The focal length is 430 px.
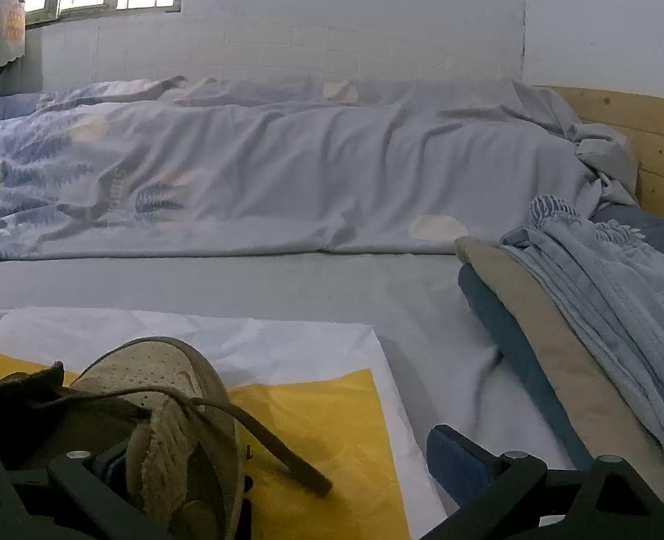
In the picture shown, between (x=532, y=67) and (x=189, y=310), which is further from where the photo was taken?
(x=532, y=67)

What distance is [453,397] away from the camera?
0.300m

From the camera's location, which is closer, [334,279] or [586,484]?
[586,484]

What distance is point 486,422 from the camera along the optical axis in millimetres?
277

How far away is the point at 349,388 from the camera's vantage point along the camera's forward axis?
26.1cm

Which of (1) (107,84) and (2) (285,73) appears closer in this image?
(1) (107,84)

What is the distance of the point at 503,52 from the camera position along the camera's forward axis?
131.8 cm

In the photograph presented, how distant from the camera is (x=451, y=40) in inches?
50.12

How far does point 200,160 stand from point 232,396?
58.7 cm

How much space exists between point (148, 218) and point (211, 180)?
13.2cm

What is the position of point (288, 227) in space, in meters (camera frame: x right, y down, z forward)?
(-0.065, -0.065, 0.651)

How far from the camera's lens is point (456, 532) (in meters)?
0.059

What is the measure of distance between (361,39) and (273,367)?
1229 mm

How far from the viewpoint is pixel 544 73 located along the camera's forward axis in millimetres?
1227

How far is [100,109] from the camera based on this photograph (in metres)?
0.782

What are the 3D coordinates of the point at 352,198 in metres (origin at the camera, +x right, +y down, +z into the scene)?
(0.036, -0.125, 0.757)

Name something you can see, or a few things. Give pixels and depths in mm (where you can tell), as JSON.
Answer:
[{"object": "rumpled leaf-print duvet", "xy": [179, 176], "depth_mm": 717}, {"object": "worn beige low-top sneaker", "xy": [175, 398]}, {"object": "pale blue sheet", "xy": [237, 280], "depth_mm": 473}]

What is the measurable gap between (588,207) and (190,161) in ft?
2.446
